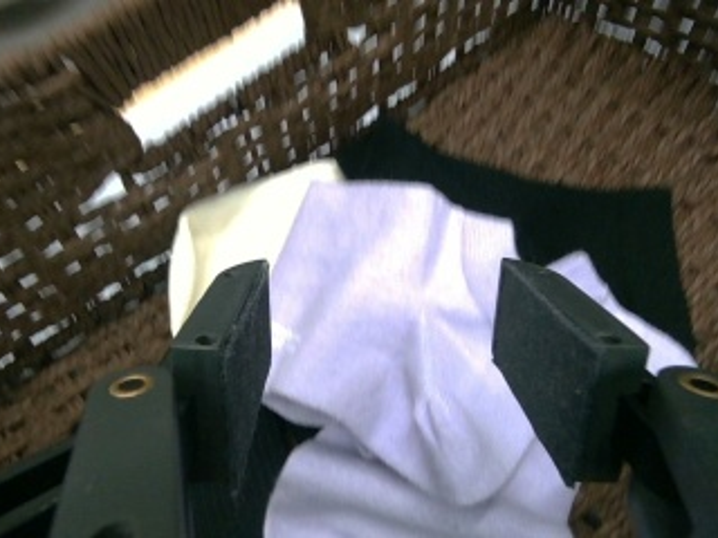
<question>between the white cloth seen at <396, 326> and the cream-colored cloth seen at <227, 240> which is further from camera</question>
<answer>My answer is the cream-colored cloth.</answer>
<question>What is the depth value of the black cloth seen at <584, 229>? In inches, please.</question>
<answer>Looks like 7.7 in.</answer>
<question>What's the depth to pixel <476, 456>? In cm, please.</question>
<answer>14.1 cm from the camera.</answer>
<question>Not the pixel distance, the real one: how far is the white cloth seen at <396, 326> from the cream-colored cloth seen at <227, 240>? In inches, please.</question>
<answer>approx 3.3 in</answer>
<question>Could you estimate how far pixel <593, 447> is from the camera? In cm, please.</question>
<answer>Roughly 7.4 cm from the viewpoint.</answer>
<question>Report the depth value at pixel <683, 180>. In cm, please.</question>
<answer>Pixel <683, 180> sits about 21.3 cm away.</answer>
